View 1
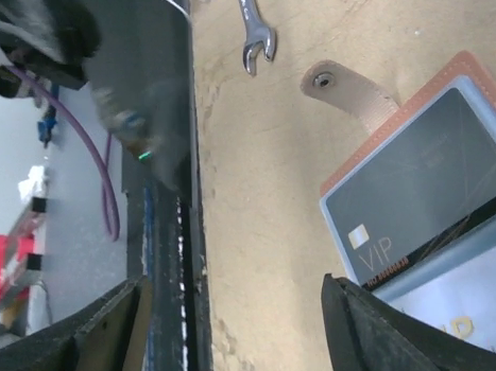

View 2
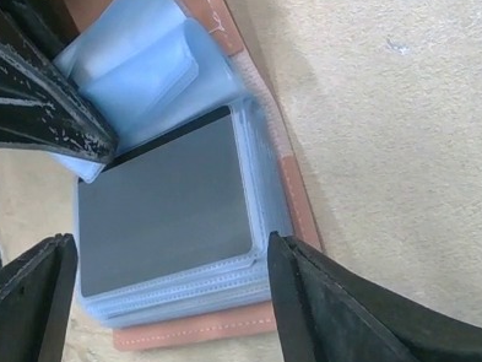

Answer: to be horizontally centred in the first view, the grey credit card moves left.
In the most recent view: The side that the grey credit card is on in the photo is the left.
